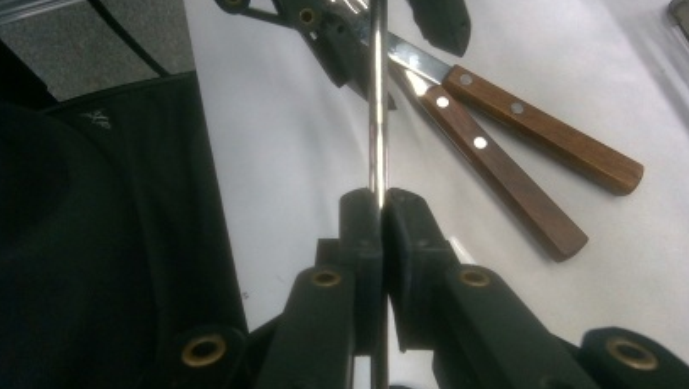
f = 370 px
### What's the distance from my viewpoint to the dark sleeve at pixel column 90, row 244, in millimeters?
207 mm.

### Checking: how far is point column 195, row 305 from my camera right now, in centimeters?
21.5 cm from the camera.

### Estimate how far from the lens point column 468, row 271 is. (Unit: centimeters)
7.1 cm.

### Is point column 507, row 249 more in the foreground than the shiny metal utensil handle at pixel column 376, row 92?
no

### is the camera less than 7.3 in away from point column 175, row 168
no

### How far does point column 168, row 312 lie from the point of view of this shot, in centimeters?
Roughly 21.3 cm.

